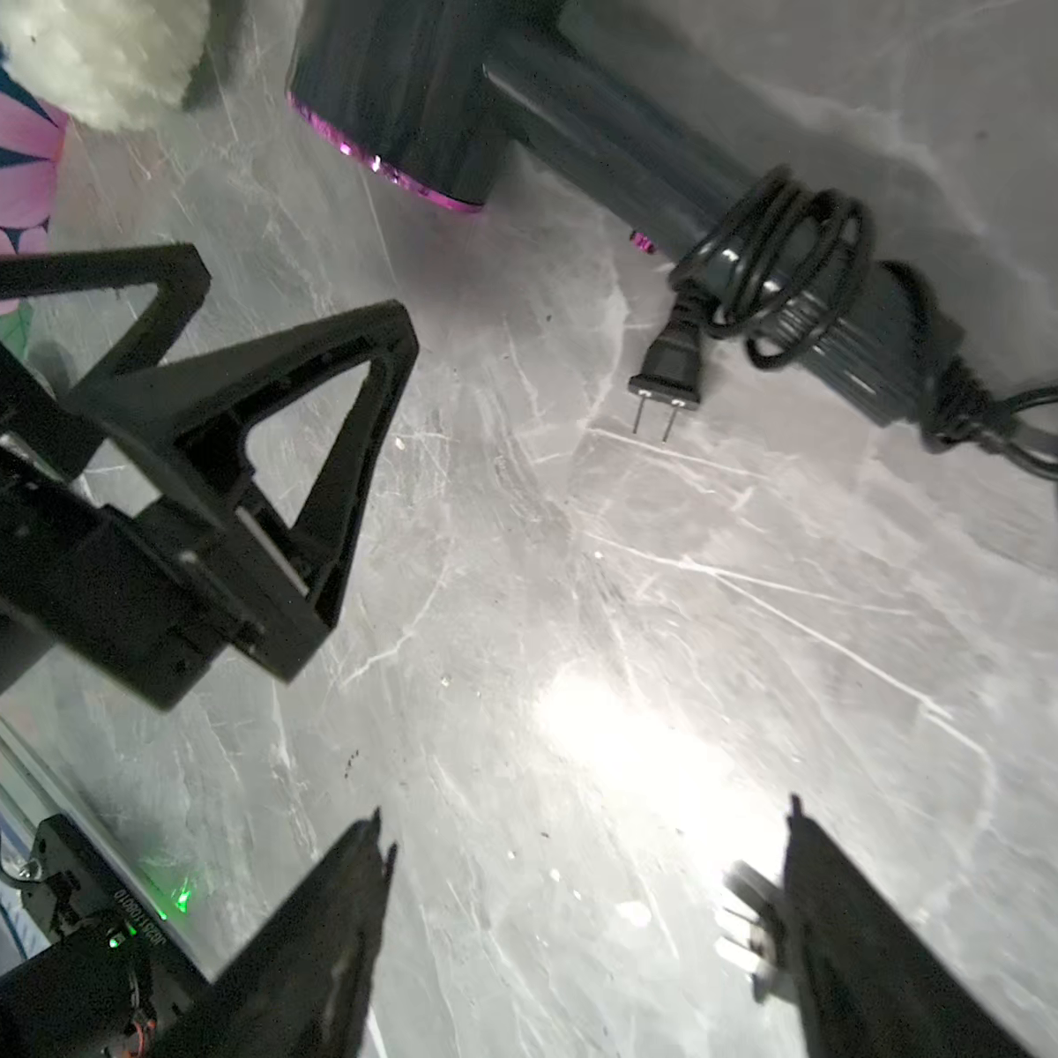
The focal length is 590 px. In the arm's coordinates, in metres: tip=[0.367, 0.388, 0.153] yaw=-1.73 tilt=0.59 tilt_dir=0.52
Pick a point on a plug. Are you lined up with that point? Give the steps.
Plug: at (670, 380)
Spot straight below the gripper: (710, 655)
Offset right in the image ≈ -0.013 m
Offset up in the image ≈ 0.094 m
Image right, in the arm's axes = (cos(yaw), sin(yaw)) = (cos(-1.73), sin(-1.73)) = (-0.159, -0.987)
Image up, in the arm's axes = (-sin(yaw), cos(yaw)) = (0.987, -0.159)
Move = offset right * image right + offset up * image up = -0.013 * (-0.159, -0.987) + 0.094 * (0.987, -0.159) = (0.095, -0.002) m
Target = tip + move = (0.367, 0.388) + (0.095, -0.002) = (0.462, 0.386) m
Distance to move = sqrt(0.095^2 + (-0.002)^2) = 0.095 m
Lined up (within 0.02 m)? 0.095 >= 0.02, so no
